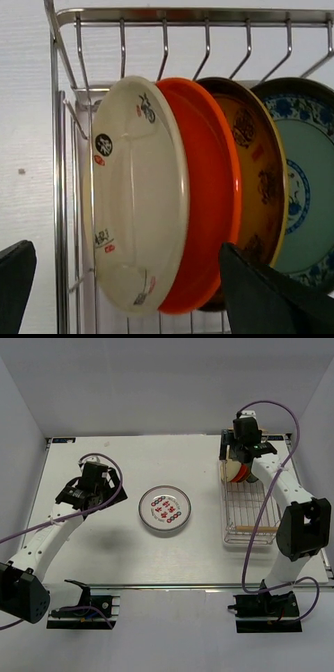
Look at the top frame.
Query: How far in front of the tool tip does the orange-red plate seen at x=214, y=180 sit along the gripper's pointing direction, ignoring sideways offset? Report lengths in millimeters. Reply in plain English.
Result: The orange-red plate seen at x=214, y=180 lies ahead of the gripper tips, along the gripper axis, by 45 millimeters.
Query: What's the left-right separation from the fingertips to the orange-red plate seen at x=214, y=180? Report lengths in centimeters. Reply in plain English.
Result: In the left-right direction, the orange-red plate seen at x=214, y=180 is displaced from the claw by 4.3 centimeters right.
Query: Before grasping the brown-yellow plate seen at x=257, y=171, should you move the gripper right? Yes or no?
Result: yes
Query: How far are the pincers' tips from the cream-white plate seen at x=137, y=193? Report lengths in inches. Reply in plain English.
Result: The cream-white plate seen at x=137, y=193 lies roughly 3.3 inches from the fingertips.
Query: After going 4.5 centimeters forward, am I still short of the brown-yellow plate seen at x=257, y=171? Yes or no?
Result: yes
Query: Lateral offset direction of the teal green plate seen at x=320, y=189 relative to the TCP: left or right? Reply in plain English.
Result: Aligning the TCP with the teal green plate seen at x=320, y=189 requires a shift to the right.
